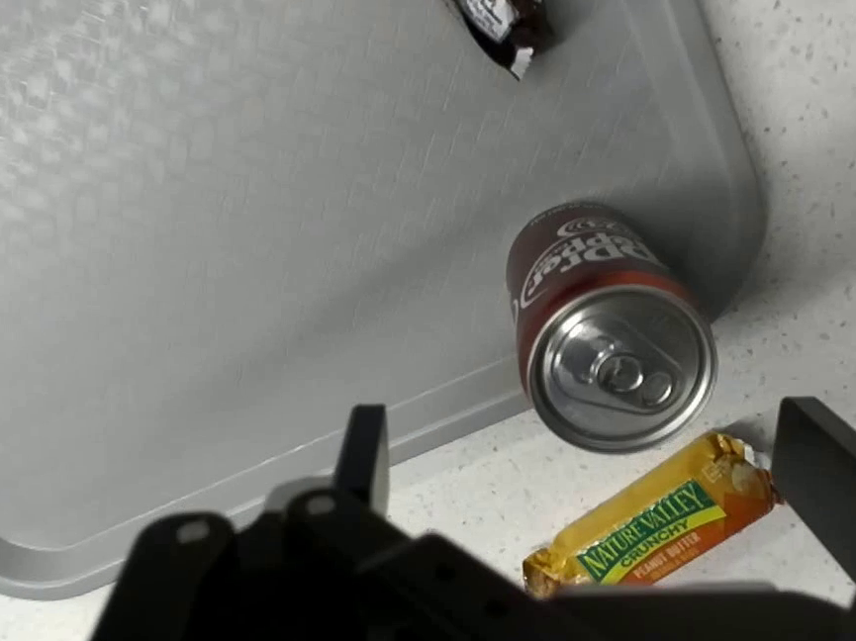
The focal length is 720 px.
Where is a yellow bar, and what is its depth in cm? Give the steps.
Pixel: (657, 515)
Edges: (623, 490), (674, 571)
Span in the image = √((674 − 623)² + (571 − 490)²) = 96 px
Actual span ≈ 4.3 cm
Depth = focal length × actual span / span in the image = 720 × 4.3 / 96 = 32.2 cm
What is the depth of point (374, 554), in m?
0.098
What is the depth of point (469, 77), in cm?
27.4
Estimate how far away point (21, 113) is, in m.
0.287
